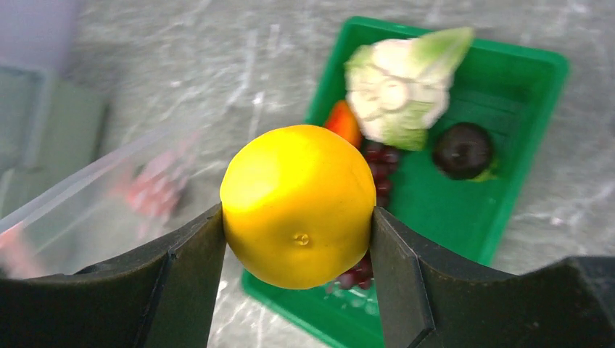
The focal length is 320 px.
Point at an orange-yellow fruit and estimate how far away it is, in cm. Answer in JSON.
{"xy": [290, 181], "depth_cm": 12.4}
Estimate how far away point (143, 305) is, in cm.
7.0
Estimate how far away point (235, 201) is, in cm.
12.9
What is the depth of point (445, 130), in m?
0.36
